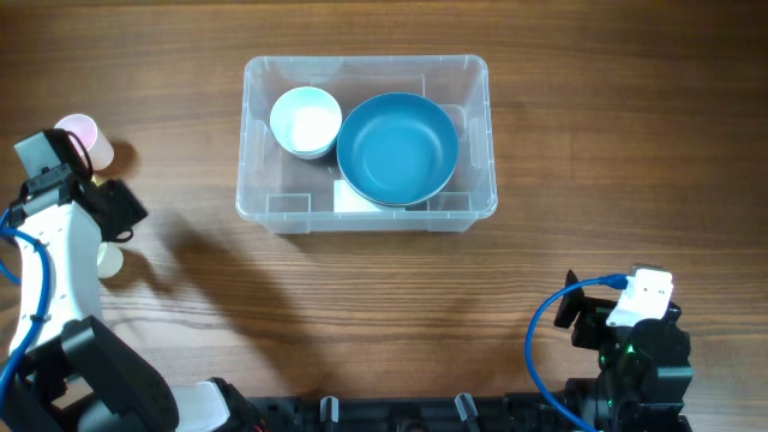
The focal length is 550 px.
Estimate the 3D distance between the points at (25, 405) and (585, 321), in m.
0.576
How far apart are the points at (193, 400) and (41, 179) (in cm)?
30.1
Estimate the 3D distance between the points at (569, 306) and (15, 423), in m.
0.580
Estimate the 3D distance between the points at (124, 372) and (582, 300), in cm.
51.3
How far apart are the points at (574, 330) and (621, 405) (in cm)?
12.1
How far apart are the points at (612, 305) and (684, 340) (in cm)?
12.2
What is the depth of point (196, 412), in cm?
60.2
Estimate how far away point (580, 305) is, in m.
0.682
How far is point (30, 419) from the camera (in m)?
0.412
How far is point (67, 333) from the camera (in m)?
0.420
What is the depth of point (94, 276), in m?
0.522
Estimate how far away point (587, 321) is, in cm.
66.8
